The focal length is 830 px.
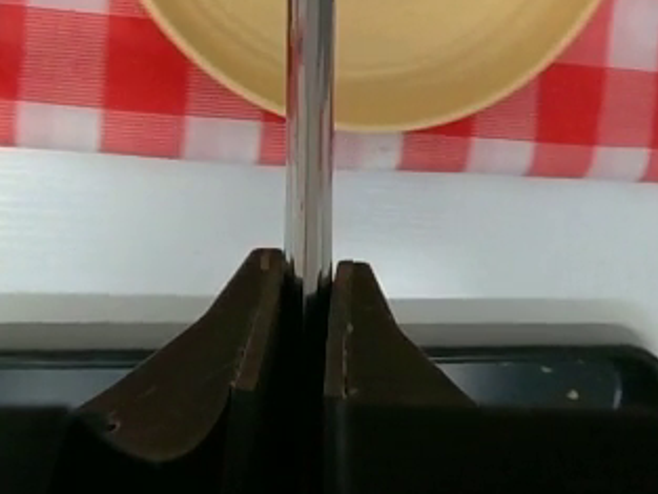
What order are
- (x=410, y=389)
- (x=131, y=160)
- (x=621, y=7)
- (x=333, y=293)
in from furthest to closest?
(x=621, y=7) → (x=131, y=160) → (x=333, y=293) → (x=410, y=389)

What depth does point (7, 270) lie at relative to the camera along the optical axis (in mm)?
307

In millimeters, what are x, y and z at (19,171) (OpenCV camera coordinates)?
(-111, -27, 296)

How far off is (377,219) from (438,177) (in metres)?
0.03

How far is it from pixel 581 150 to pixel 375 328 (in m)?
0.26

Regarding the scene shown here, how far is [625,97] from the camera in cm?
34.1

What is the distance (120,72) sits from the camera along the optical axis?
0.931 feet

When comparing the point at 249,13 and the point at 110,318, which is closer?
the point at 249,13

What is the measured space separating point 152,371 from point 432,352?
0.921ft

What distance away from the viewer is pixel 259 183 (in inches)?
12.68

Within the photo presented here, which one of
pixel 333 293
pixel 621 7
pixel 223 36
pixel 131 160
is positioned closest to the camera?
pixel 333 293

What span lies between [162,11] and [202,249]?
9.9cm

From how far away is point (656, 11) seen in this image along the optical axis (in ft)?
1.10

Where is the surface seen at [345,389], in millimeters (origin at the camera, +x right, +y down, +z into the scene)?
(2, 15, 87)

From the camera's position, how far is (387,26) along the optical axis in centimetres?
30.5

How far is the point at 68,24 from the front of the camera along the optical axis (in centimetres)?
27.8

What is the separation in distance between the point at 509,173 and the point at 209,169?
12.3cm

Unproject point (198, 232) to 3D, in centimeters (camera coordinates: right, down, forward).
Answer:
(-5.0, -0.6, 32.2)

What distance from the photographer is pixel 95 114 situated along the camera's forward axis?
282mm

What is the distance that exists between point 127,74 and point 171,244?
0.229 ft

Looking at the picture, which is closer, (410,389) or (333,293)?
(410,389)

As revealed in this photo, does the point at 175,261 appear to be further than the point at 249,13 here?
Yes

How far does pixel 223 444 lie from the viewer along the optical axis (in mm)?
70
